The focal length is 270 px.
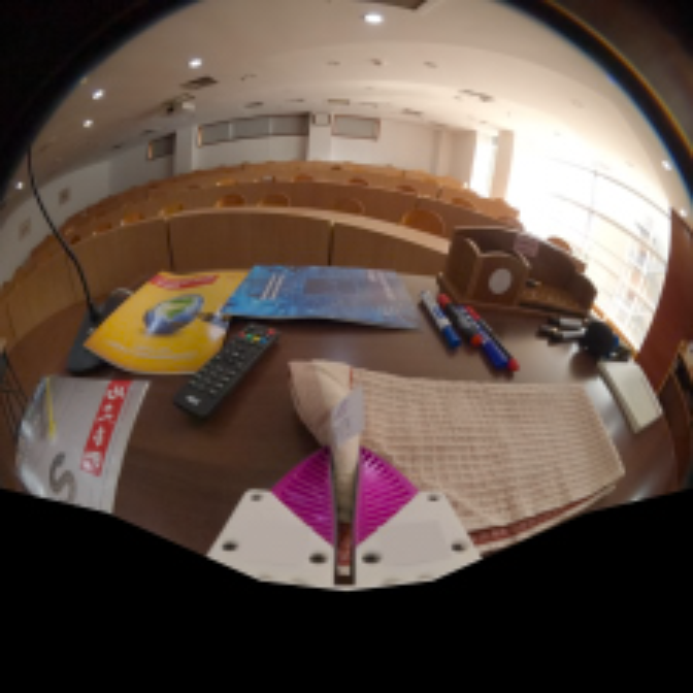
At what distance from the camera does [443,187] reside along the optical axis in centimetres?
316.8

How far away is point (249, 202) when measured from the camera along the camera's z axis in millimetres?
2823

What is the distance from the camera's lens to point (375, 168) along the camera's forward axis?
4.407m

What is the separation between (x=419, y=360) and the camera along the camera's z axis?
32.2 cm

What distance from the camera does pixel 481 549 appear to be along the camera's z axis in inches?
5.17

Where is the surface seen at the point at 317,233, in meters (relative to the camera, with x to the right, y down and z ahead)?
(-0.194, -0.733, 1.665)

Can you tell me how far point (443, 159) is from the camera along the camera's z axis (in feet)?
18.004

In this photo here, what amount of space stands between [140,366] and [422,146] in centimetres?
757.3

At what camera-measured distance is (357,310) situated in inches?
15.12

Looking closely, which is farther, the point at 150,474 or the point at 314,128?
the point at 314,128

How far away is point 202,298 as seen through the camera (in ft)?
1.274

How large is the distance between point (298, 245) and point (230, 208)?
2.727 ft

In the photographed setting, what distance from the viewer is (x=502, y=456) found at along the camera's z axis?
0.199 m

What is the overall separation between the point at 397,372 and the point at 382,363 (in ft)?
0.074

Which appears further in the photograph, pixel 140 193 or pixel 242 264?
pixel 140 193

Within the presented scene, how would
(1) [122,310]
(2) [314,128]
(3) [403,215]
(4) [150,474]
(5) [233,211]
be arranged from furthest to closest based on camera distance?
(2) [314,128] → (3) [403,215] → (5) [233,211] → (1) [122,310] → (4) [150,474]

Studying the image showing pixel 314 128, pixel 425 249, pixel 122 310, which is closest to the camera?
pixel 122 310

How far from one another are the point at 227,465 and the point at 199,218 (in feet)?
7.726

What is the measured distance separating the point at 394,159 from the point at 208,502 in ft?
24.213

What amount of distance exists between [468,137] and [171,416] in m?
7.382

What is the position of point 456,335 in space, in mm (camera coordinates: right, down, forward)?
(148, -13, 346)

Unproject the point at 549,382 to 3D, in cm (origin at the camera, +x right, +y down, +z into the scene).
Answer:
(28.6, 5.2, 30.0)
